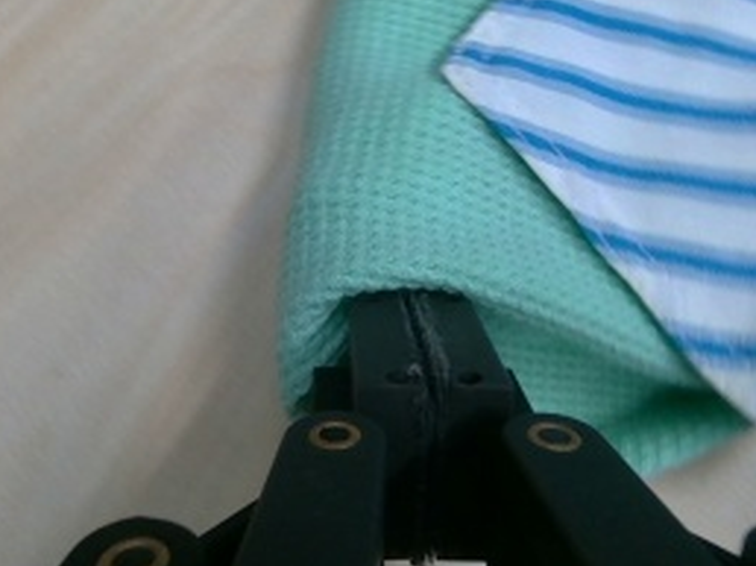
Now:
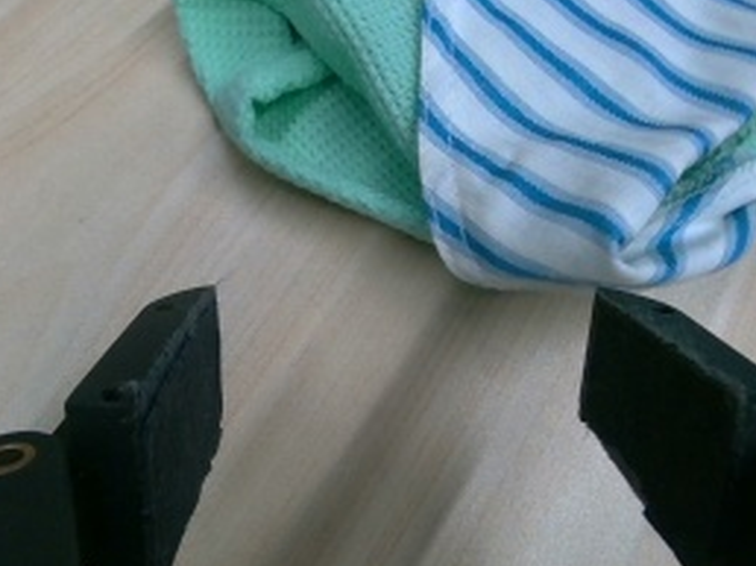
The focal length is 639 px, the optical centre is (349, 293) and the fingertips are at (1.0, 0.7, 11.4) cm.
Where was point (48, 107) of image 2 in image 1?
[8, 225]
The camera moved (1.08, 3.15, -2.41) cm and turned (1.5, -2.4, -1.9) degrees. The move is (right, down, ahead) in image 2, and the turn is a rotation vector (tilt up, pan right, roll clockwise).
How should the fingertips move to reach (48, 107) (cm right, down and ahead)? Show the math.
Match in image 1: (8, 225)
Lens distortion: small
Without the rotation = (8, 225) rotated by (-1.5, 2.4, 1.9) degrees = (45, 233)
Shift in y = 233 - 107 = 126 px
Pixels from centre = 233 - 293 = -60 px
Depth = (focal length * move down - pixels from centre * move ahead) / shift = (639 * 3.15 - (-60) * (-2.41)) / 126 = (2012.85 - 144.6) / 126 = 1868.25 / 126 = 14.8 cm
Right of the camera = (x - centre x) * depth / focal length = (48 - 349) * 14.8 / 639 = -7.0 cm
Down from the camera = (y - centre y) * depth / focal length = (107 - 293) * 14.8 / 639 = -4.3 cm
Offset = (right, down, depth) - fingertips = (-7.0, -4.3, 14.8) - (1.0, 0.7, 11.4) = (-8.0, -5.0, 3.4) cm
Between the fingers? no
